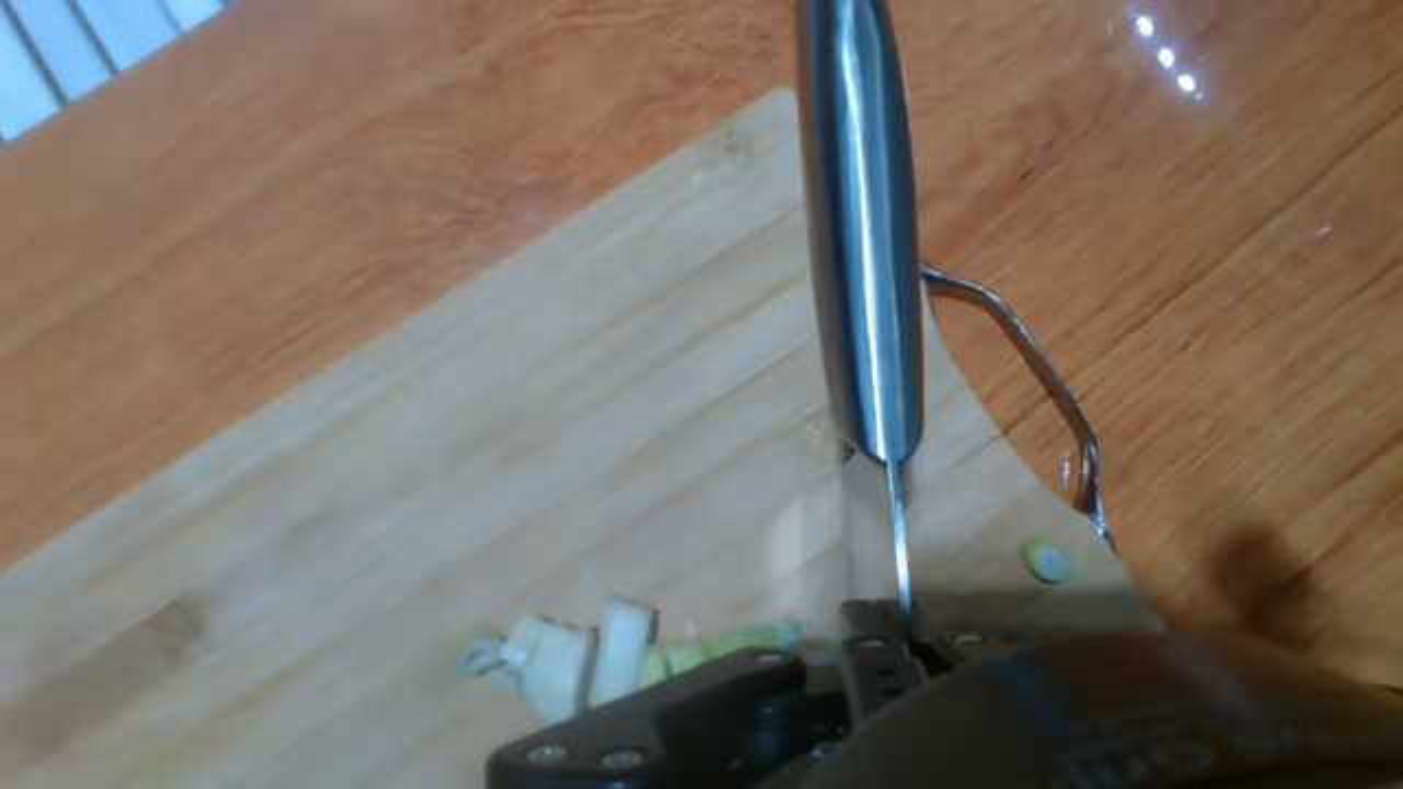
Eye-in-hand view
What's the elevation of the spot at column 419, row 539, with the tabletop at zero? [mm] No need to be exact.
Its height is 15mm.
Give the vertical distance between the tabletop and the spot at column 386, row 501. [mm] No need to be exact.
It's 15mm up.
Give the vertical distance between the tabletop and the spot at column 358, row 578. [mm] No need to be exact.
Its height is 15mm.
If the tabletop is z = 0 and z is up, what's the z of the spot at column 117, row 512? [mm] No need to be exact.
It's 16mm up.
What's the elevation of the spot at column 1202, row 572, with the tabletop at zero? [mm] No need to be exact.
It's 0mm up.
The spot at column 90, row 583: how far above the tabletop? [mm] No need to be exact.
Its height is 15mm.
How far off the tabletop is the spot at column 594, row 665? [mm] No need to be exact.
Its height is 18mm.
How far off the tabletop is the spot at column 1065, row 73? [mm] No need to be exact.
Its height is 0mm.
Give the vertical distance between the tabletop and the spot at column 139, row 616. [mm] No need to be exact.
It's 15mm up.
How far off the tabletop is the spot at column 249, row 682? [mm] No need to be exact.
Its height is 15mm.
